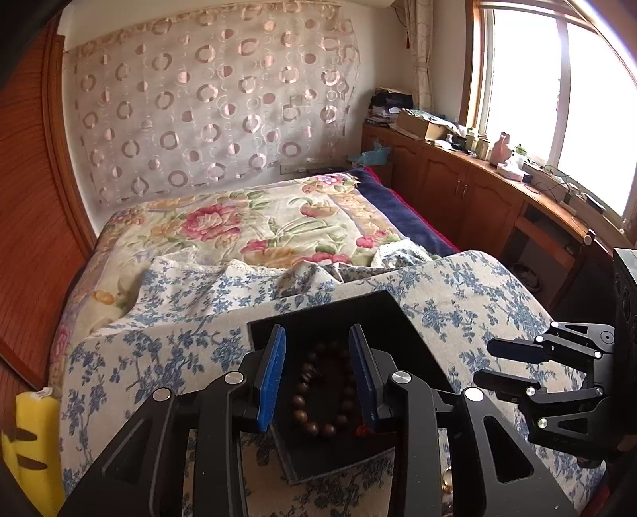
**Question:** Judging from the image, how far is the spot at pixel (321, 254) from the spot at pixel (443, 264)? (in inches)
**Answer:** 19 in.

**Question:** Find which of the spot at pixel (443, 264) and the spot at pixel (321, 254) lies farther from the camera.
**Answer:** The spot at pixel (321, 254).

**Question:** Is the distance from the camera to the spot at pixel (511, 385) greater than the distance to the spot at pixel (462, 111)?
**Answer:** No.

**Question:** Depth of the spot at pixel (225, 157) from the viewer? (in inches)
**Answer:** 66 in.

